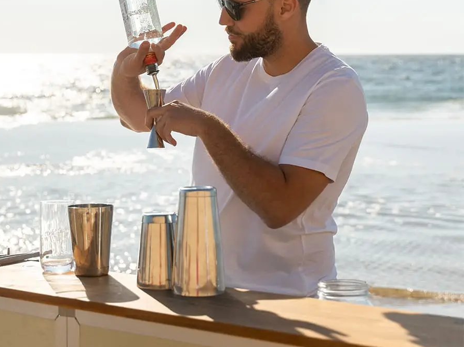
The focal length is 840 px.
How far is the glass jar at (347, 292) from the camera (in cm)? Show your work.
Endpoints: (317, 287), (369, 293)
Real span ~ 10.2 cm
Apparent span = sqrt((369 - 317)**2 + (293 - 287)**2) = 52 px
Depth = focal length * real span / apparent span = 840 * 10.2 / 52 = 164.8 cm
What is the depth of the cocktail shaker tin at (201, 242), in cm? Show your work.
Endpoints: (198, 186), (198, 297)
Real span ~ 22.0 cm
Apparent span = 297 - 186 = 111 px
Depth = focal length * real span / apparent span = 840 * 22.0 / 111 = 166.5 cm
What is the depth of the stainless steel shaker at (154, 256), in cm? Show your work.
Endpoints: (157, 213), (154, 291)
Real span ~ 16.1 cm
Apparent span = sqrt((157 - 154)**2 + (291 - 213)**2) = 78 px
Depth = focal length * real span / apparent span = 840 * 16.1 / 78 = 173.4 cm
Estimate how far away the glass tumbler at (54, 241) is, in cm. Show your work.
Endpoints: (56, 201), (56, 274)
Real span ~ 16.3 cm
Apparent span = 274 - 201 = 73 px
Depth = focal length * real span / apparent span = 840 * 16.3 / 73 = 187.6 cm
